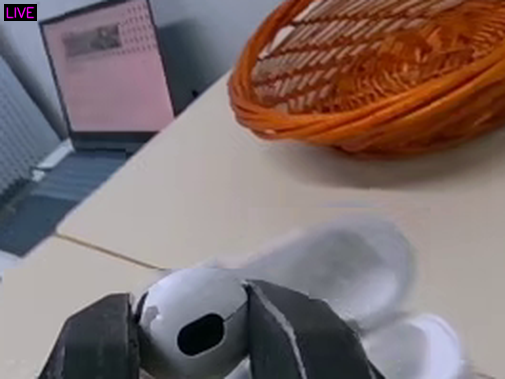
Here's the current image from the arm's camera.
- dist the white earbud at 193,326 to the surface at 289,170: 46.5 cm
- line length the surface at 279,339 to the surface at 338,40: 55.7 cm
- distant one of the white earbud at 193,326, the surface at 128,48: the surface at 128,48
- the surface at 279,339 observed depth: 8.4 cm
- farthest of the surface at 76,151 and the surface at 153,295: the surface at 76,151
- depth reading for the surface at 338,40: 62.1 cm
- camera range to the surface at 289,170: 55.9 cm
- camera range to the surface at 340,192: 50.5 cm
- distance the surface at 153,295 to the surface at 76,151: 114.5 cm
